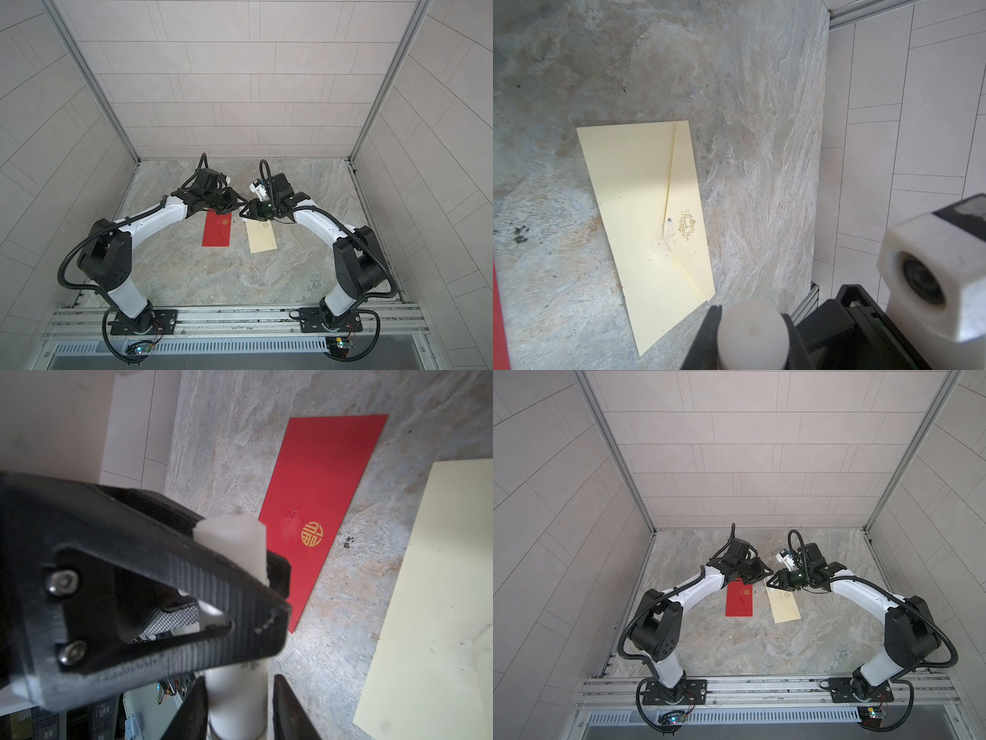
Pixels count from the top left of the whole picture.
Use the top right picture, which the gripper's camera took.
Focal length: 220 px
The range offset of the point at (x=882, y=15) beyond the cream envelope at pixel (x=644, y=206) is 33 cm.
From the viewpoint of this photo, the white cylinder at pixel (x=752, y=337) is 6 cm away.
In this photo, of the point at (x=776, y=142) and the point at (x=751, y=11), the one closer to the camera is the point at (x=751, y=11).
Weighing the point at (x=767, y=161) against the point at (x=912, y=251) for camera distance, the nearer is the point at (x=912, y=251).
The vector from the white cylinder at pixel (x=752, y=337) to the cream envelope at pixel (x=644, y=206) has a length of 18 cm.
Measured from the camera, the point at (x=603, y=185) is 19 cm away.
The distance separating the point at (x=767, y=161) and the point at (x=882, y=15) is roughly 49 cm.
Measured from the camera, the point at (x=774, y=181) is 42 cm away.
